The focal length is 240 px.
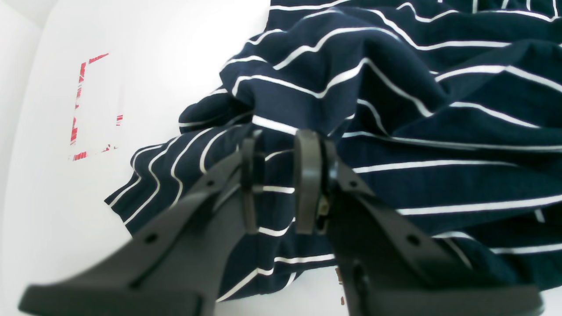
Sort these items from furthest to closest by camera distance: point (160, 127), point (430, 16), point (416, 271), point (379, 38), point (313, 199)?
point (160, 127)
point (430, 16)
point (379, 38)
point (313, 199)
point (416, 271)

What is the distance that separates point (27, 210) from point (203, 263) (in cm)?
37.9

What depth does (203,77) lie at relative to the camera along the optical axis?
252 millimetres

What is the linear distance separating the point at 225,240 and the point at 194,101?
0.655 ft

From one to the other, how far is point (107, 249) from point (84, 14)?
15.50 inches

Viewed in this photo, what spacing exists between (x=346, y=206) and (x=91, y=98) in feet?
1.24

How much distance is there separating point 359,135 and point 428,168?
0.04 m

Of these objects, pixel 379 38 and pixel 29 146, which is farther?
pixel 29 146

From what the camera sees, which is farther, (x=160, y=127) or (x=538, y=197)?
(x=160, y=127)

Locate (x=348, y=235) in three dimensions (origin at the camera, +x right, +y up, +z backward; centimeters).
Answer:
(2.1, -2.5, -8.0)

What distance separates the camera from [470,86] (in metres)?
0.13

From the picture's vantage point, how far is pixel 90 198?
264mm

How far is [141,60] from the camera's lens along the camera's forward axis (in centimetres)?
29.9

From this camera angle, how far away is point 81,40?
1.199 ft

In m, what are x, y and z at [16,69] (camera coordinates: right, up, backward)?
(-0.611, 0.208, -0.527)

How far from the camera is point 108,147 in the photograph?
276 millimetres

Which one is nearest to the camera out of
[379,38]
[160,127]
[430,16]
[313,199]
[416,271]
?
[416,271]

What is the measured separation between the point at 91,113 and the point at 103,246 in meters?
0.18

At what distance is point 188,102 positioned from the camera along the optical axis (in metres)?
0.25

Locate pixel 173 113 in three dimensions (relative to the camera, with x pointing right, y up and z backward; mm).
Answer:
(-119, 50, -253)

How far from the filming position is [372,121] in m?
0.15

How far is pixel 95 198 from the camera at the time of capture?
0.854 ft

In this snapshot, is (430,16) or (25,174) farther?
(25,174)
